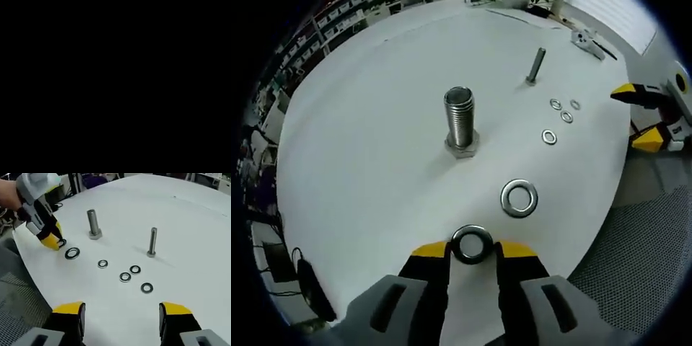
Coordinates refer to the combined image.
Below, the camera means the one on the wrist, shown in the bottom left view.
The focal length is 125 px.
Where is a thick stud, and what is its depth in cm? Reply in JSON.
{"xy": [93, 223], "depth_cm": 27.1}
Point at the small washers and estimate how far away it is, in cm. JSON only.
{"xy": [125, 277], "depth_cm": 20.5}
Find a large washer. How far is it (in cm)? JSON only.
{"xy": [72, 252], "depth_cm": 26.4}
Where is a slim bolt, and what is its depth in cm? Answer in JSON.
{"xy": [152, 241], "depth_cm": 21.2}
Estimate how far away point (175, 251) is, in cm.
23.7
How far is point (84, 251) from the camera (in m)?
0.264
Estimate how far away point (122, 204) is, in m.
0.438
